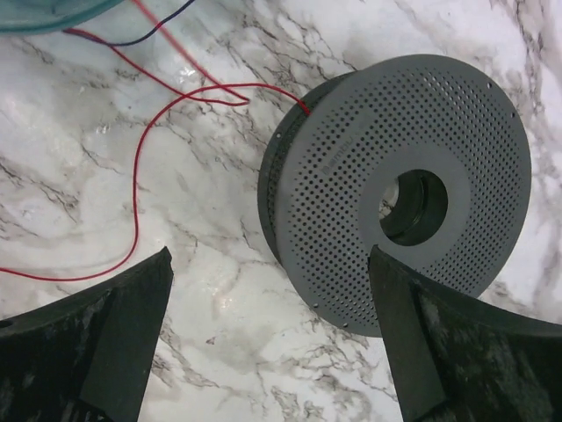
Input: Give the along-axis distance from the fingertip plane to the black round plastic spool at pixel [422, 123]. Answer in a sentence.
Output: Counting only the direction the gripper points, the black round plastic spool at pixel [422, 123] is ahead of the jaw tips by 10.7cm.
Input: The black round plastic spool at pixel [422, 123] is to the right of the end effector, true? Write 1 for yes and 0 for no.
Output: 1
